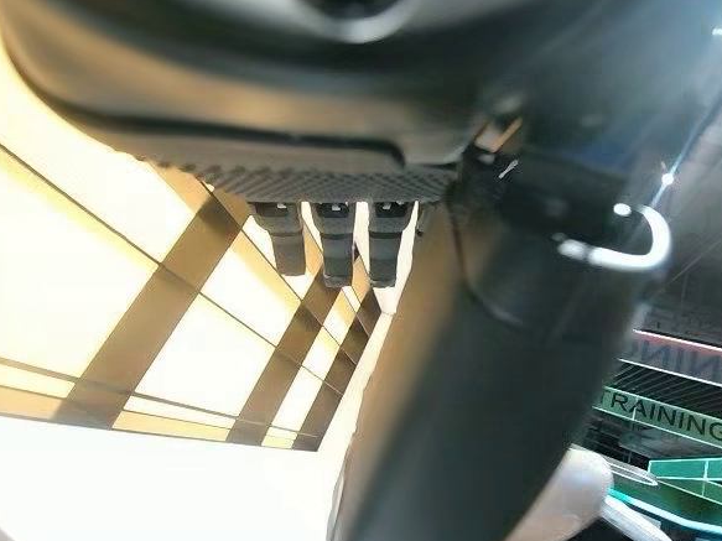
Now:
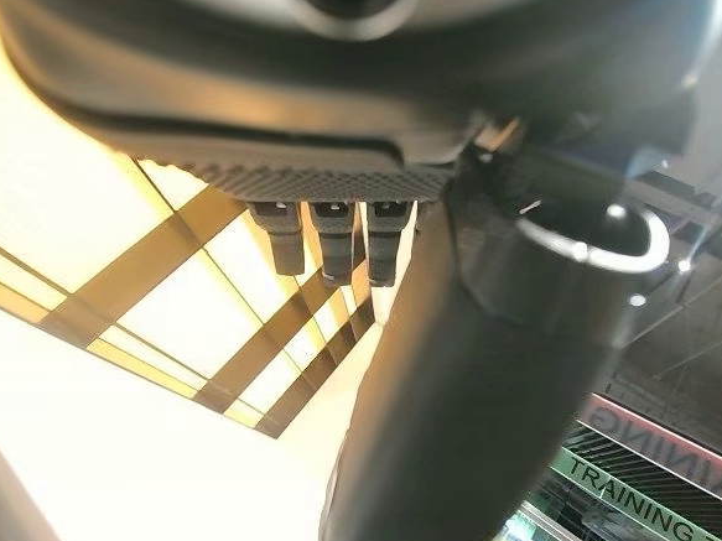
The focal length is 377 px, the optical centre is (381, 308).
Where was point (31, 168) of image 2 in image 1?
[3, 263]
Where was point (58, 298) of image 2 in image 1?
[67, 386]
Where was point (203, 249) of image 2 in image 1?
[203, 290]
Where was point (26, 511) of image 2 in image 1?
out of view
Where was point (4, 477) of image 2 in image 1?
out of view
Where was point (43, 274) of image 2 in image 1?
[48, 365]
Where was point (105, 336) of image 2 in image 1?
[128, 407]
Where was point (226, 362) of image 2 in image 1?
[249, 394]
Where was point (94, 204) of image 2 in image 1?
[79, 280]
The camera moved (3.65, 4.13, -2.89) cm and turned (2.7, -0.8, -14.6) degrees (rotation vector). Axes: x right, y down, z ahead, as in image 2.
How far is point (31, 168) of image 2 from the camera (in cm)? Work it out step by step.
Match in image 1: (3, 263)
Lens distortion: small
Without the rotation = (3, 263) rotated by (-2.7, 0.8, 14.6) degrees = (38, 190)
Shift in y = 190 - 168 = 22 px
Pixels from centre = 190 - 308 = -118 px
Depth = (focal length * move down - pixels from centre * move ahead) / shift = (377 * 4.13 - (-118) * (-2.89)) / 22 = (1557.01 - 341.02) / 22 = 1215.99 / 22 = 55.3 cm
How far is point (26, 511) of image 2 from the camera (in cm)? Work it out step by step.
Match in image 1: out of view, so can't triangulate
Depth: about 27.7 cm
